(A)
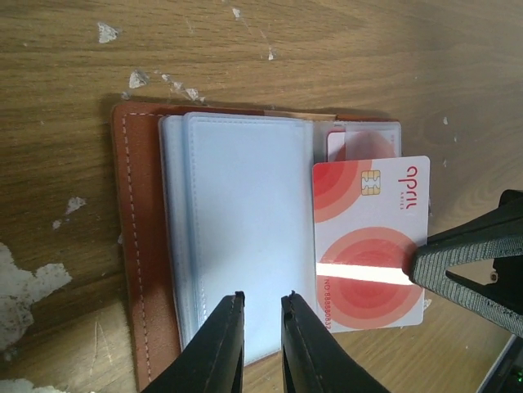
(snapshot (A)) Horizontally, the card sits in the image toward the right.
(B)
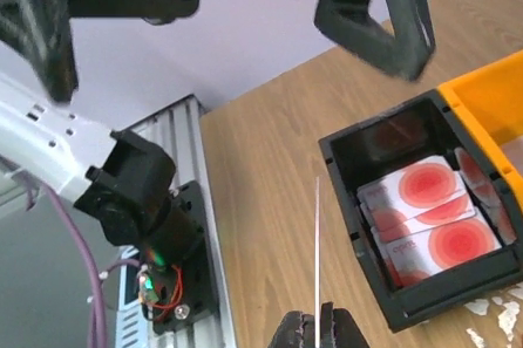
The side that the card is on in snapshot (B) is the right.
